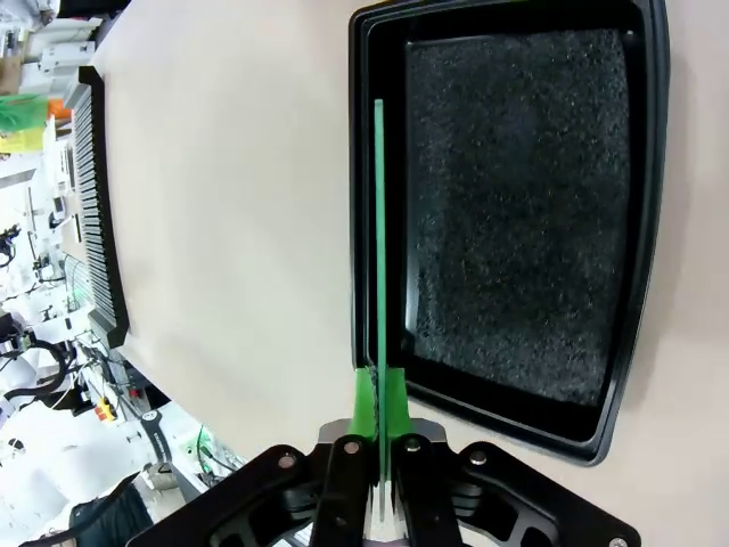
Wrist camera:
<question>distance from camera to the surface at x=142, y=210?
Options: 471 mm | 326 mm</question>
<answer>471 mm</answer>
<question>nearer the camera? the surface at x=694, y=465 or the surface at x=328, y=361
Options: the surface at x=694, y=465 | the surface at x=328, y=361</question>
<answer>the surface at x=694, y=465</answer>
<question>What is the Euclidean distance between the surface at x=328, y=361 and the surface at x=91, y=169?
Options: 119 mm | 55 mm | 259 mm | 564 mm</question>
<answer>564 mm</answer>
